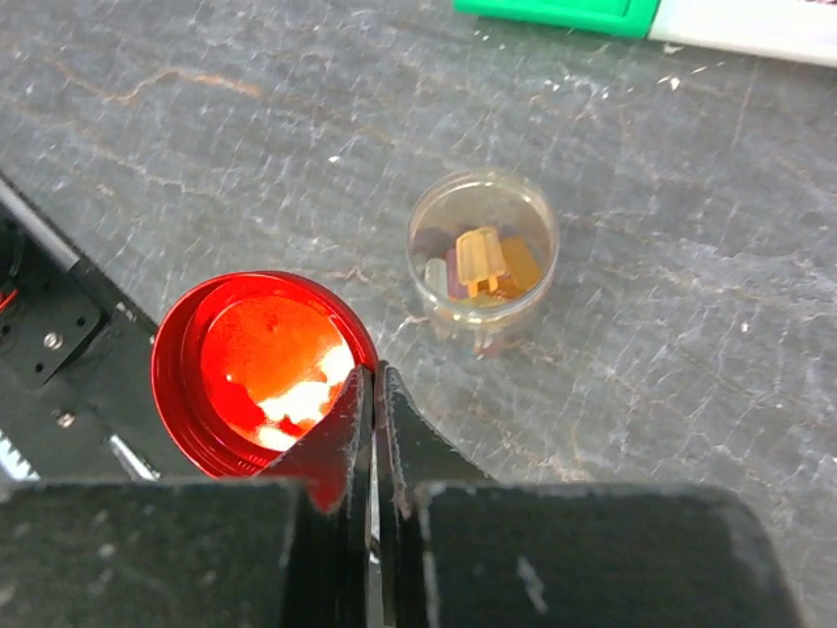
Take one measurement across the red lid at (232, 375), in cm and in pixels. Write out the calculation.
Actual size ≈ 6.0 cm
Edge pixels: (170, 433), (326, 290)
Size in pixels = √((326 − 170)² + (433 − 290)²) = 212 px
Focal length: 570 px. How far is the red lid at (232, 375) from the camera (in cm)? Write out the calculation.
Distance from the camera = focal length × actual size ÷ size in pixels = 570 × 6.0 ÷ 212 = 16.1 cm
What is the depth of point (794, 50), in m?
0.31
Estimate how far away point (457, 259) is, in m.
0.29
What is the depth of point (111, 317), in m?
0.38
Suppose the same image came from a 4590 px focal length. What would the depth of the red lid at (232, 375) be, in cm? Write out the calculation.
Distance from the camera = focal length × actual size ÷ size in pixels = 4590 × 6.0 ÷ 212 = 129.9 cm
